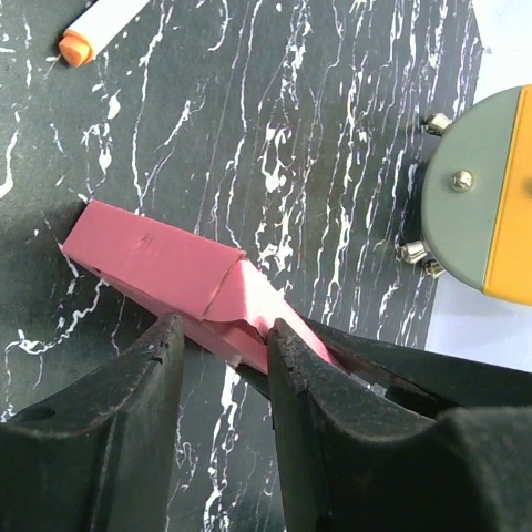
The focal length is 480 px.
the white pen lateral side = left
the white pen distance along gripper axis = 3.8 inches
